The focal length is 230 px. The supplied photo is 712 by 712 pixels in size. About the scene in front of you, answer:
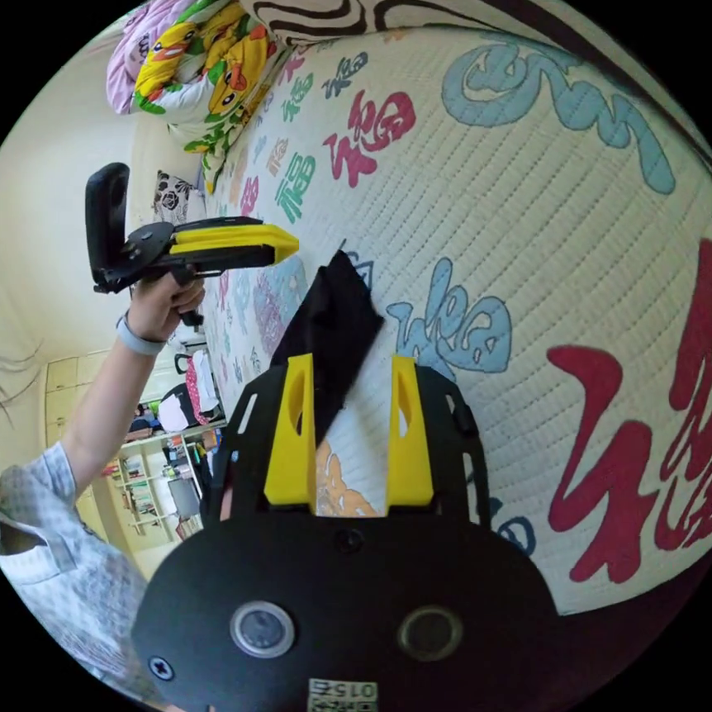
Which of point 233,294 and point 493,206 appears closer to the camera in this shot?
point 493,206

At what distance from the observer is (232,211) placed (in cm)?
50.8

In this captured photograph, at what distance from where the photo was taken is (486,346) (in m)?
0.12

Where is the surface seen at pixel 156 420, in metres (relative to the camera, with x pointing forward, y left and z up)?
(2.135, 2.431, -0.772)

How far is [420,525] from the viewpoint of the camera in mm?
46

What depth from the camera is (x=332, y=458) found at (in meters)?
0.26

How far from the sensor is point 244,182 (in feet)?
1.39

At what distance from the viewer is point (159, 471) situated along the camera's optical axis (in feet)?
7.03

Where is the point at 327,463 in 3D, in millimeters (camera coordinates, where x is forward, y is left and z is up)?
(270, 35, -134)

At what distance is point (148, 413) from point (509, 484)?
133.99 inches

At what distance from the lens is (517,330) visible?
0.356ft

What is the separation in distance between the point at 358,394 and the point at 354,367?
0.03m

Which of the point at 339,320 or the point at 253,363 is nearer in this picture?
the point at 339,320

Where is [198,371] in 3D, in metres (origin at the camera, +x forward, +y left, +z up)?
(1.654, 1.296, -0.118)

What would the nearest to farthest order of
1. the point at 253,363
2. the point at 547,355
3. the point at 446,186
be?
the point at 547,355 → the point at 446,186 → the point at 253,363

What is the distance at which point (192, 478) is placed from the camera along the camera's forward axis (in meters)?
2.18

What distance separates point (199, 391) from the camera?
1.63 metres

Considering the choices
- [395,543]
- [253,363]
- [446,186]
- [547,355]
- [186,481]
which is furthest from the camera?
[186,481]

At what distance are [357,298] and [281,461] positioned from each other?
150mm

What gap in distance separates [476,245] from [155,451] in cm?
365.5

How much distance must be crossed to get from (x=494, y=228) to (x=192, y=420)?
2427 millimetres

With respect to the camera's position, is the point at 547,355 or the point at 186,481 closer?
the point at 547,355

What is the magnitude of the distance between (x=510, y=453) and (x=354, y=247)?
195 mm
